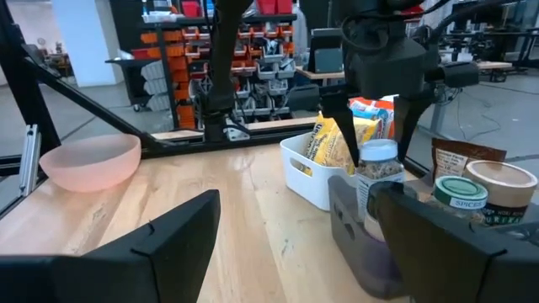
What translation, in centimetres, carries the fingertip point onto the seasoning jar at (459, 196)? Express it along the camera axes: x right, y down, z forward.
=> 16.9, 2.3, 14.8
